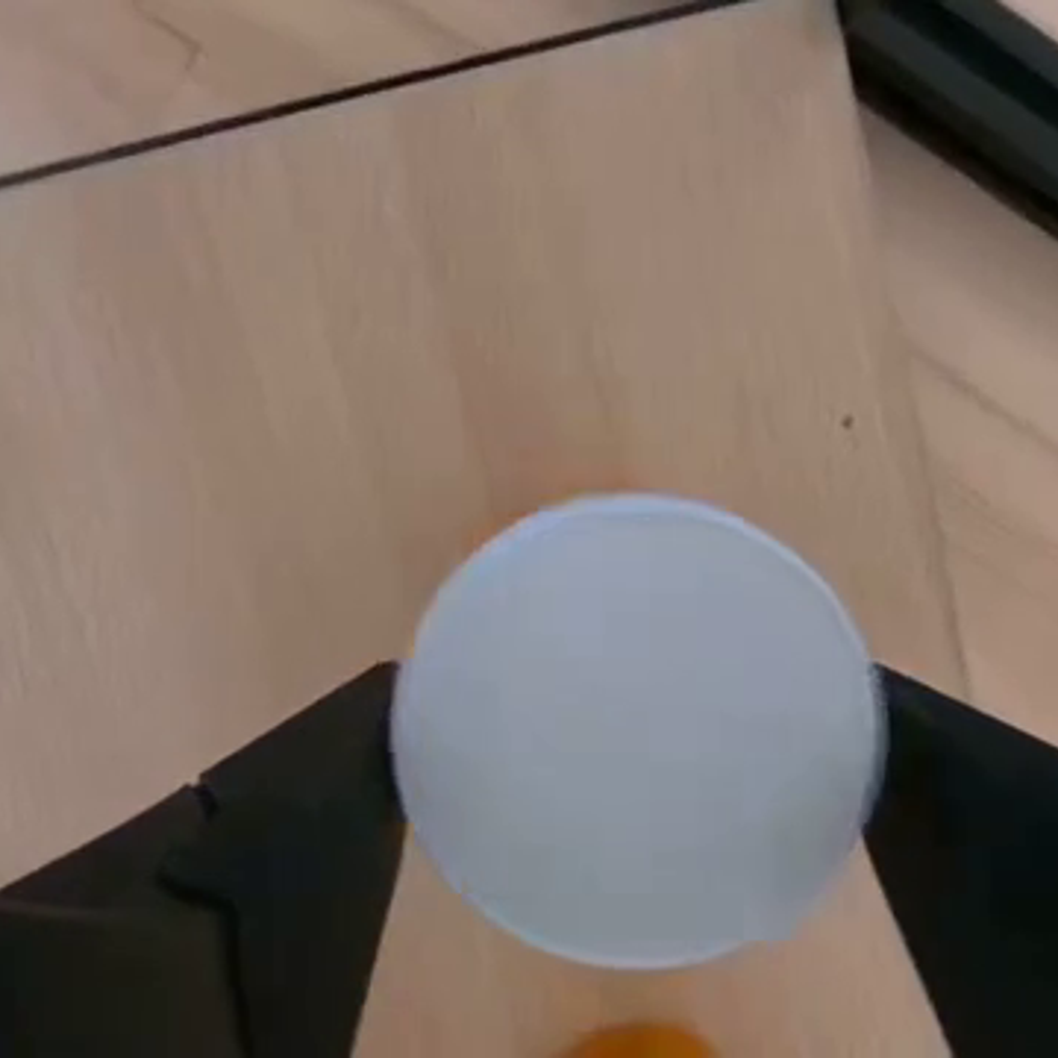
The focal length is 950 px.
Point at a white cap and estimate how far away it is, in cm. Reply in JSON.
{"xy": [636, 709], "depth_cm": 9.0}
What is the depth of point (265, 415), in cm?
15.4
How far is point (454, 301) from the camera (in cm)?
15.2
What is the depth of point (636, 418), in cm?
15.4
